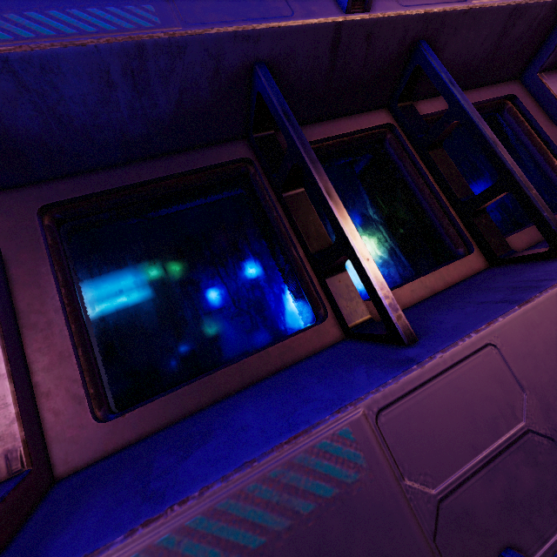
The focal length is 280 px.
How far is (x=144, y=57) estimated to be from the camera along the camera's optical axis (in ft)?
4.13

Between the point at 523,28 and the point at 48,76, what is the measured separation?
3.18 meters

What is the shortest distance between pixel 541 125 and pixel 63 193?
3.67 metres

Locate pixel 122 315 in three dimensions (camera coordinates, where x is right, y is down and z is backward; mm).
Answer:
(-843, 199, -1502)

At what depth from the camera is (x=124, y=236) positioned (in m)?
1.64

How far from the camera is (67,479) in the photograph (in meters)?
1.09

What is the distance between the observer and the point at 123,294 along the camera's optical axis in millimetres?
1536

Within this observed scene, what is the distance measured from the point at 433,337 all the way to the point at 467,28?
2.20m

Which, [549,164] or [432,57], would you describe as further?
[549,164]

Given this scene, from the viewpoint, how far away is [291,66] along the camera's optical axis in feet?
5.17

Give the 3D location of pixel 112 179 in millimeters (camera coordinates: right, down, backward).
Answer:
(-919, -547, -1543)

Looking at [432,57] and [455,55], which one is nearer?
[432,57]

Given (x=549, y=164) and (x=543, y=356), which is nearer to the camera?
(x=543, y=356)

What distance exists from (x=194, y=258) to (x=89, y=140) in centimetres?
78

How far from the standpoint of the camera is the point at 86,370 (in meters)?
1.31

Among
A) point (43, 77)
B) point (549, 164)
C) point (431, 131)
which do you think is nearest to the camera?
point (43, 77)

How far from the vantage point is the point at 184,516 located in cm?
72

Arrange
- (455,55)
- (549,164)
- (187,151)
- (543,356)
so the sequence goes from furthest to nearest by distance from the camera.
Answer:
1. (549,164)
2. (455,55)
3. (187,151)
4. (543,356)

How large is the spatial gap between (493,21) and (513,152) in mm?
1067

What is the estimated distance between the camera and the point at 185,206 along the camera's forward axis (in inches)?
69.6

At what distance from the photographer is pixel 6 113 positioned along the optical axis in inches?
47.1

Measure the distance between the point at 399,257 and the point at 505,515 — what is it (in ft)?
4.61

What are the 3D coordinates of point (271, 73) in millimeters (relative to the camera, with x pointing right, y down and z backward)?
(-41, -1146, -1558)
